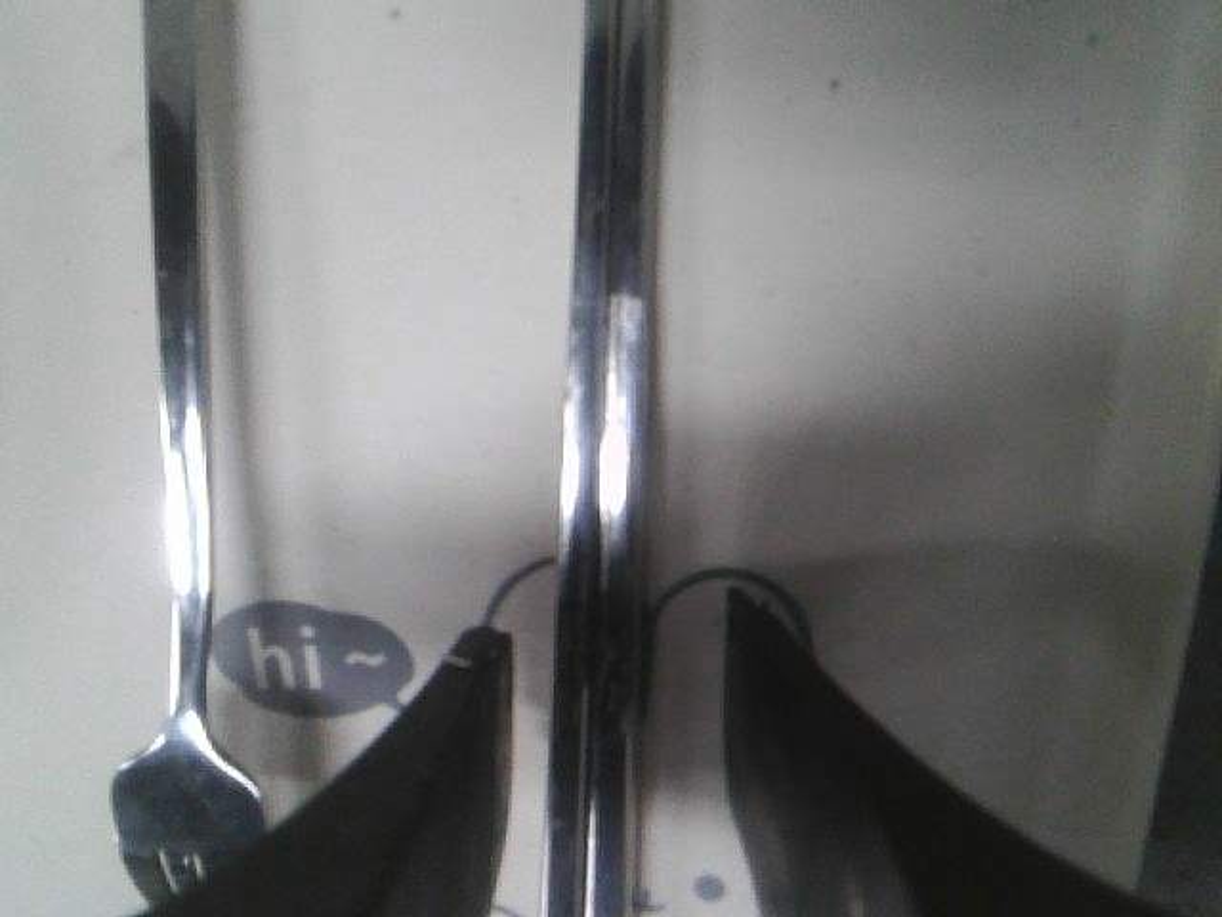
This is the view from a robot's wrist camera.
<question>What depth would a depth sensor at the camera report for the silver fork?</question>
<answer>The camera is 5.2 inches from the silver fork.</answer>
